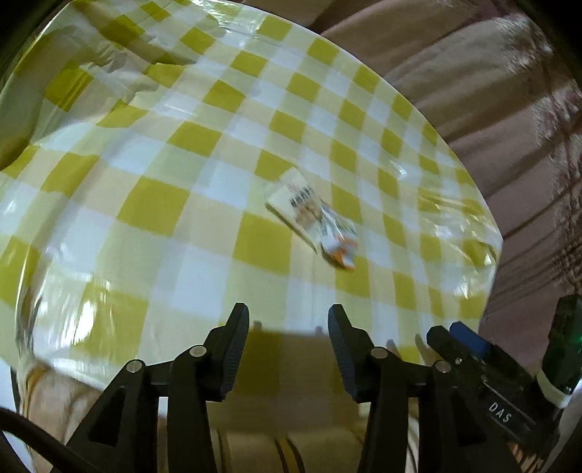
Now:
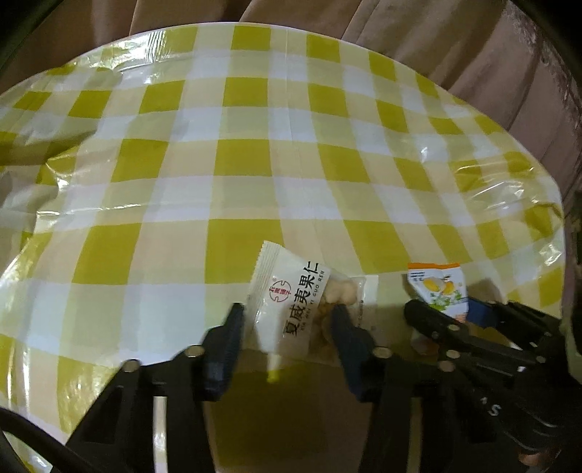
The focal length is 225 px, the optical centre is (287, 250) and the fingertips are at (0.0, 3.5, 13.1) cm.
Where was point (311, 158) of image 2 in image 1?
[325, 144]
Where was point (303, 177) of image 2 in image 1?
[316, 152]
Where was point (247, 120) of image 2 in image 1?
[297, 106]
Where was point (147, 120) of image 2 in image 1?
[234, 73]
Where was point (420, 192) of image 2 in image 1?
[387, 195]
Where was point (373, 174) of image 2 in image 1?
[359, 170]
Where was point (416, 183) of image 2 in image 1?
[386, 189]
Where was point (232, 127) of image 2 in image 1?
[286, 105]
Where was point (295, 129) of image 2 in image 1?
[322, 124]
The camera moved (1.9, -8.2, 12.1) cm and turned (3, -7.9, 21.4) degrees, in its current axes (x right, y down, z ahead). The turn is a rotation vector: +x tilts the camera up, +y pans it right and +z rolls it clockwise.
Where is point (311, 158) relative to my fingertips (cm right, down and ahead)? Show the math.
In image 1: (325, 144)
Lens distortion: too large to triangulate
Estimated depth ~ 22.7 cm
Right of the camera ~ 2.6 cm
Down from the camera ~ -9.9 cm
Offset = (right, down, depth) - fingertips = (2.6, -9.9, 22.7) - (0.0, 3.5, 13.1) = (2.6, -13.4, 9.6) cm
Between the fingers? no
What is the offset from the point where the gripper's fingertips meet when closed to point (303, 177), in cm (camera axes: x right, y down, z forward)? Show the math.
In image 1: (316, 152)
Lens distortion: too large to triangulate
Estimated depth ~ 21.3 cm
Right of the camera ~ 1.6 cm
Down from the camera ~ -7.2 cm
Offset = (right, down, depth) - fingertips = (1.6, -7.2, 21.3) - (0.0, 3.5, 13.1) = (1.6, -10.7, 8.2) cm
Between the fingers? no
